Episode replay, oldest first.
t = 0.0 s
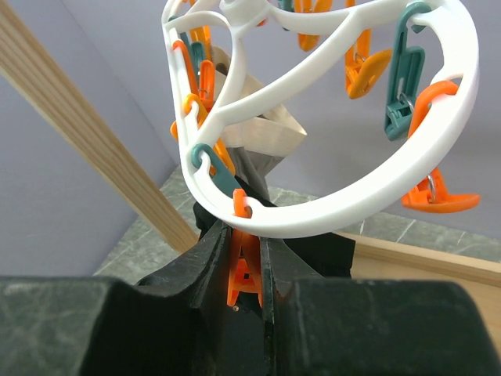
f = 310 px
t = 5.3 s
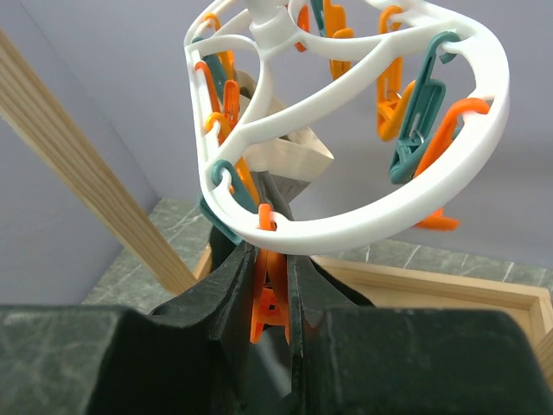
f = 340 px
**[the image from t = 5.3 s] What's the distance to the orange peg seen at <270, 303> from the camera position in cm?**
around 14.1 centimetres

